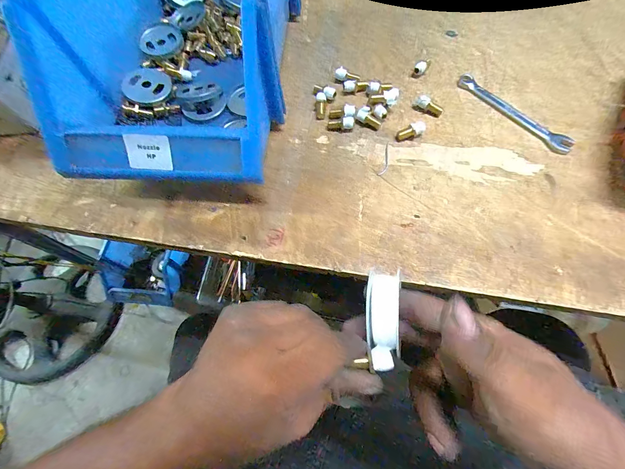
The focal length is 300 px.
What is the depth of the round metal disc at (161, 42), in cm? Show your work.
Opposite edges: (139, 40), (183, 40)
True size across the line of sight ≈ 5.4 cm
Size in the image = 183 − 139 = 44 px
Depth = focal length × true size / size in the image = 300 × 5.4 / 44 = 36.8 cm
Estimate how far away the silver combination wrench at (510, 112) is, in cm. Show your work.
Opposite edges: (458, 80), (570, 150)
True size across the line of sight ≈ 14.2 cm
Size in the image = √((570 − 458)² + (150 − 80)²) = 132 px
Depth = focal length × true size / size in the image = 300 × 14.2 / 132 = 32.3 cm
